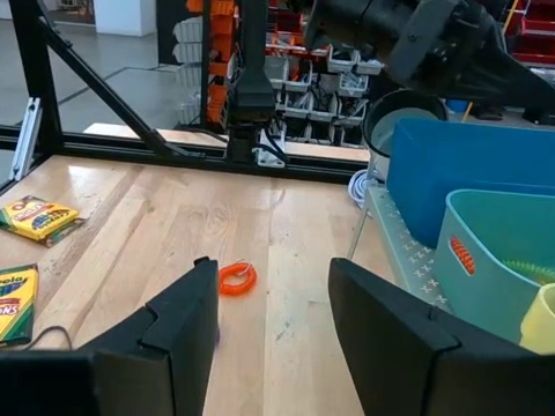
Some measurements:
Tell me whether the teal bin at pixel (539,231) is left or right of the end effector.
Looks like right.

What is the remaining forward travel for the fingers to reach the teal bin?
Roughly 6 in ahead of the tips.

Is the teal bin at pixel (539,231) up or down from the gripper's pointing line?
You'd move down.

